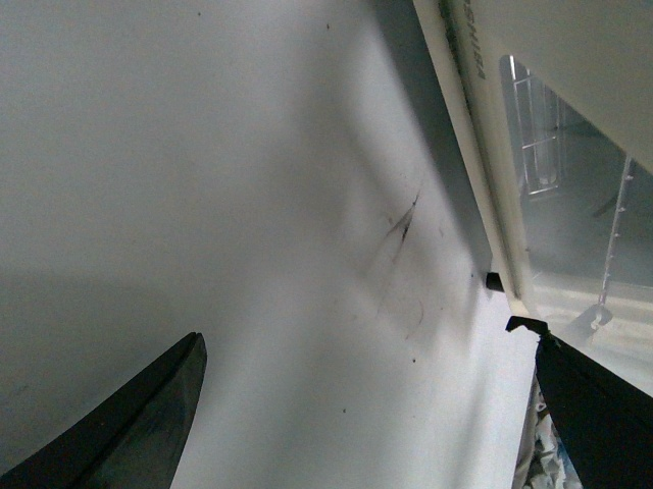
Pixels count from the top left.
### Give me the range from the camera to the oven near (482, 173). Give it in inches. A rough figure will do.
8

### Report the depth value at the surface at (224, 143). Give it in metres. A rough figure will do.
0.11

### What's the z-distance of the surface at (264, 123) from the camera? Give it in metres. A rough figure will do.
0.12

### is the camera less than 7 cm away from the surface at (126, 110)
Nope.

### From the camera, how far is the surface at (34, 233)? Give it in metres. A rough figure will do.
0.07

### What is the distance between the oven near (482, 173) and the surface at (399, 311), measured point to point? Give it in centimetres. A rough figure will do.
8

